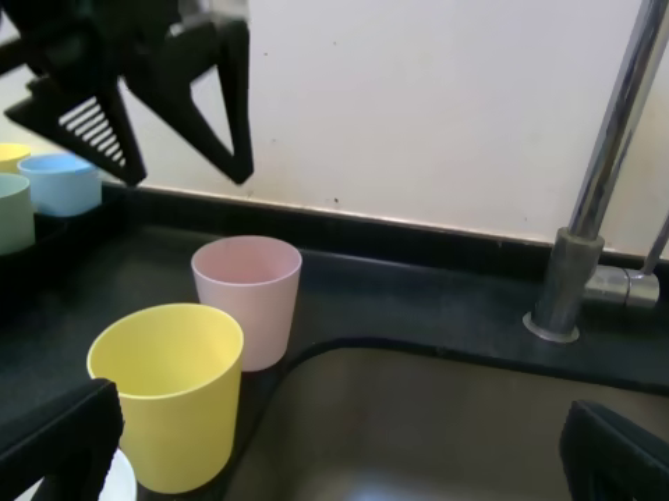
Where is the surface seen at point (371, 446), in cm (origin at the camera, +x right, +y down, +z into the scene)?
(2.6, 13.4, 31.1)

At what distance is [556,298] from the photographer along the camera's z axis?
1.298ft

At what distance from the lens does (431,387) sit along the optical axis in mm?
365

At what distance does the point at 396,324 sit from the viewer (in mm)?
409

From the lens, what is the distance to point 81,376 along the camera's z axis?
0.331m

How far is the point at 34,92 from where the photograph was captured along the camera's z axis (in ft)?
0.688

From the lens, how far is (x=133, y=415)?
0.719 ft

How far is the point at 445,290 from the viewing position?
1.546ft

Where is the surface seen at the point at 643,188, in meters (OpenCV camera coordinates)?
(0.321, -0.064, 0.467)

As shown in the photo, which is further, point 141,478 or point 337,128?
point 337,128

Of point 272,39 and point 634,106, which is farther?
point 272,39

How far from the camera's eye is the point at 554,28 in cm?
41.6

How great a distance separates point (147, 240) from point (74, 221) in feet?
0.261

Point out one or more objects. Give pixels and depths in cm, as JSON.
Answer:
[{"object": "tap", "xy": [608, 167], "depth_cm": 35.3}]

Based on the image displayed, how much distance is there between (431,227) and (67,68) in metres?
0.376

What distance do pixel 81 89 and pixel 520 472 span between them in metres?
0.333

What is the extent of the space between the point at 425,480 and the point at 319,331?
0.150 meters

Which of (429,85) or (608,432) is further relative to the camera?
(429,85)
